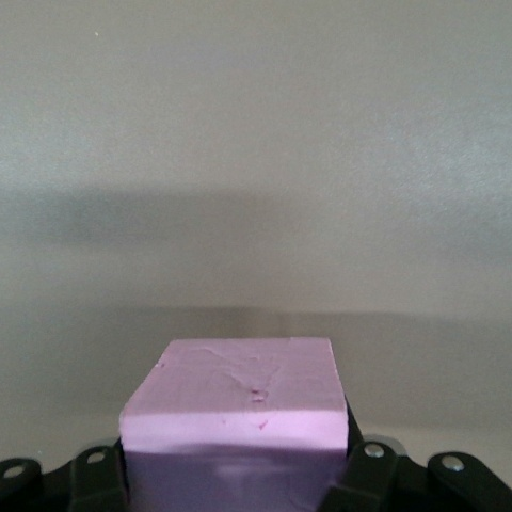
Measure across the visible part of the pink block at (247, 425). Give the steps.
True span: about 6.0 cm
Edges: (121, 425), (347, 425)
Span in the image = 347 - 121 = 226 px
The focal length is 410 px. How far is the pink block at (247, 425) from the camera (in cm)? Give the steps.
Depth = focal length * true span / span in the image = 410 * 6.0 / 226 = 10.9 cm
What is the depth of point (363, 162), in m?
0.21
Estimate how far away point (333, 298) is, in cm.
22.7
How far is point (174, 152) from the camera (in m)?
0.22
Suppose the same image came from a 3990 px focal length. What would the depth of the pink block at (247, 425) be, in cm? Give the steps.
Depth = focal length * true span / span in the image = 3990 * 6.0 / 226 = 105.9 cm
